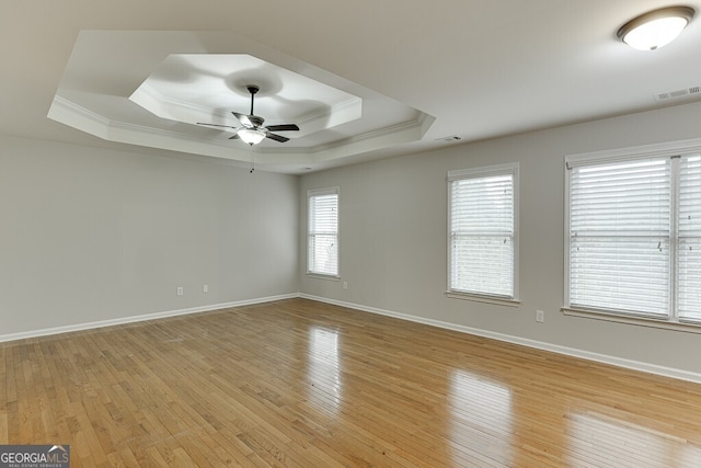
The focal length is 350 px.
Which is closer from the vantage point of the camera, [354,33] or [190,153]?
[354,33]

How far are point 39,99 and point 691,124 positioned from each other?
604 cm

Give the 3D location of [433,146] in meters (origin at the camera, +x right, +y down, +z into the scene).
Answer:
(1.19, -1.26, 5.09)

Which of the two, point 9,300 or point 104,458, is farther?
point 9,300

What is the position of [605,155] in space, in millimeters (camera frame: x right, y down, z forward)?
(2695, -834, 3752)

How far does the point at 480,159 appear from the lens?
480 cm

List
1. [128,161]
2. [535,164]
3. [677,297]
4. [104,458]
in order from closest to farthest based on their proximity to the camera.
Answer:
[104,458], [677,297], [535,164], [128,161]

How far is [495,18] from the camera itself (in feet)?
6.66

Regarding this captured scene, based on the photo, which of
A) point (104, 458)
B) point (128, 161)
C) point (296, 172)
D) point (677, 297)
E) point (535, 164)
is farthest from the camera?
point (296, 172)

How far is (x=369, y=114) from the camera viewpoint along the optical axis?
4.43m

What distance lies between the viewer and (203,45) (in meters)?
2.43

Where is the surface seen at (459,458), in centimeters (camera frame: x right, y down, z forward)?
(66, 135, 214)

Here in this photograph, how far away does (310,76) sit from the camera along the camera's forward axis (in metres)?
2.97

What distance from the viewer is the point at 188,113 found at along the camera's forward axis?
4.61 metres

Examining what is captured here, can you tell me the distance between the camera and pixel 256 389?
310cm

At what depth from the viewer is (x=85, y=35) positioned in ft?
8.36

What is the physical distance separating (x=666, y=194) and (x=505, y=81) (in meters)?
2.06

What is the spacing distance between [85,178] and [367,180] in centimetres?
424

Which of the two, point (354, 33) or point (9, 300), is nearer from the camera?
point (354, 33)

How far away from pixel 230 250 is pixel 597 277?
222 inches

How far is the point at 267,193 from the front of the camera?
7.14m

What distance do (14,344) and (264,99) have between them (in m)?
4.25

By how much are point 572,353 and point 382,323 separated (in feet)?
8.02
